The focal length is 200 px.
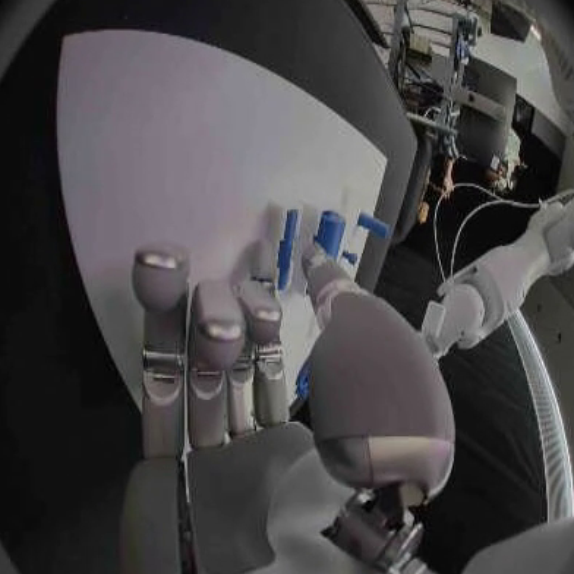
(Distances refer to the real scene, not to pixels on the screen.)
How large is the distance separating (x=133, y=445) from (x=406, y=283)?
2.256 meters

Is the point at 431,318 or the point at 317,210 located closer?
the point at 317,210

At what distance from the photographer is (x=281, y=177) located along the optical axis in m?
0.121

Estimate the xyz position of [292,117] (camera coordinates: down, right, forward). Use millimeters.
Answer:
(-84, 3, 107)

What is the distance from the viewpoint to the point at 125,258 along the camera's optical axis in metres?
0.066

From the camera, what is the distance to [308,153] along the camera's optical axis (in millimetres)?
131

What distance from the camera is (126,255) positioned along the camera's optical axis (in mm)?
66

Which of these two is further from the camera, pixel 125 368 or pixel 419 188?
pixel 419 188

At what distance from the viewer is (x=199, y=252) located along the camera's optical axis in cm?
9.6

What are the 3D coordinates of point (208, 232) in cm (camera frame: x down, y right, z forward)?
(-2.3, -4.0, 9.6)

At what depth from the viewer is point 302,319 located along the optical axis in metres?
0.233

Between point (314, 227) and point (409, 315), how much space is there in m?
1.744

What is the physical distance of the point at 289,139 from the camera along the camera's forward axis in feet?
0.370

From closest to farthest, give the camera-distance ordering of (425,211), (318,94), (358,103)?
1. (318,94)
2. (358,103)
3. (425,211)

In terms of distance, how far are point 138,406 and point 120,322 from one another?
5.3 cm

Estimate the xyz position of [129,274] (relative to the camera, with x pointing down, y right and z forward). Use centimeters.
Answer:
(-0.6, -6.8, 6.9)

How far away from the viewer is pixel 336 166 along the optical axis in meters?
0.164

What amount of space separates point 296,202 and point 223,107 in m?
0.078

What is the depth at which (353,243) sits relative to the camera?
0.925ft

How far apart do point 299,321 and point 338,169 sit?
138 millimetres

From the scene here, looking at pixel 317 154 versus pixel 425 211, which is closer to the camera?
pixel 317 154

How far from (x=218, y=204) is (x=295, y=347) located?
0.186 meters

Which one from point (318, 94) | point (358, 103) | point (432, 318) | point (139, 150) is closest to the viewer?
point (139, 150)
